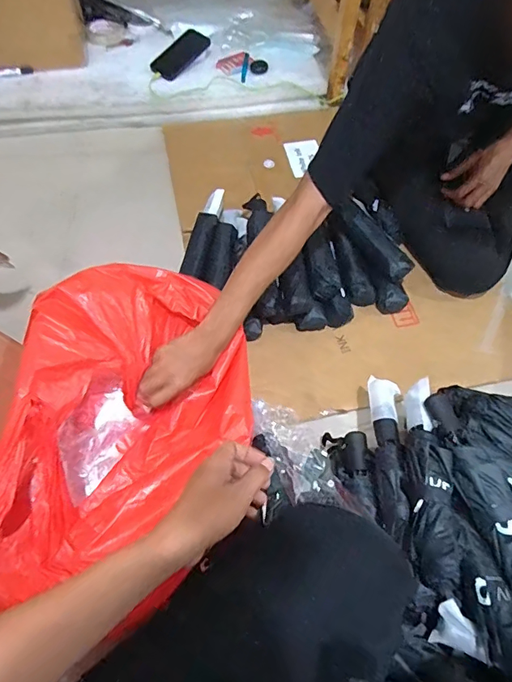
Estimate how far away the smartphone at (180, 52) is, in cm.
125.7
